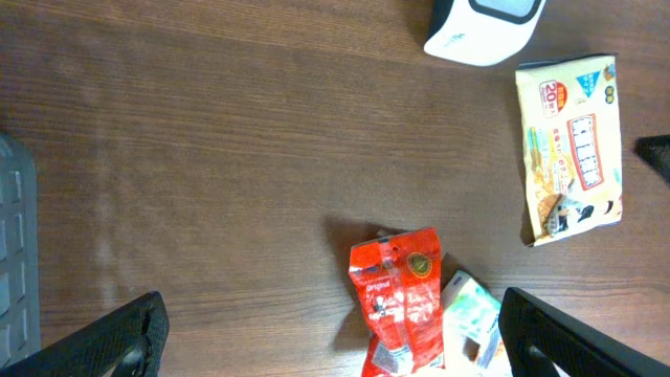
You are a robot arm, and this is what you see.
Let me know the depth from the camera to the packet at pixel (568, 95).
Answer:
The depth is 39.0 centimetres.
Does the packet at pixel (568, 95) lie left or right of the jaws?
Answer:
The answer is right.
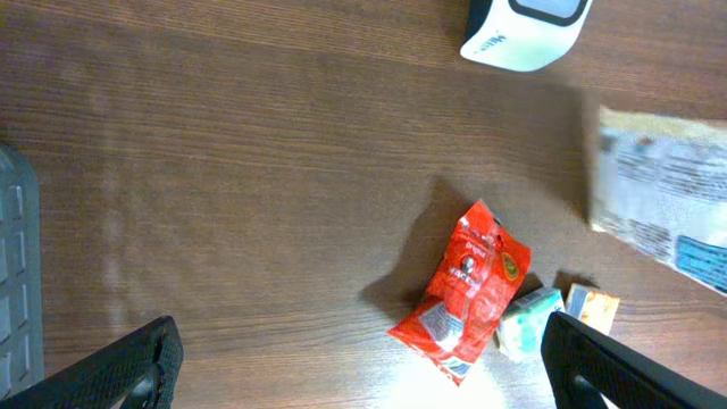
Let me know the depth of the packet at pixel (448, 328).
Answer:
The depth is 33.9 centimetres.
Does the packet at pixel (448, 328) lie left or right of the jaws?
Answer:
The answer is right.
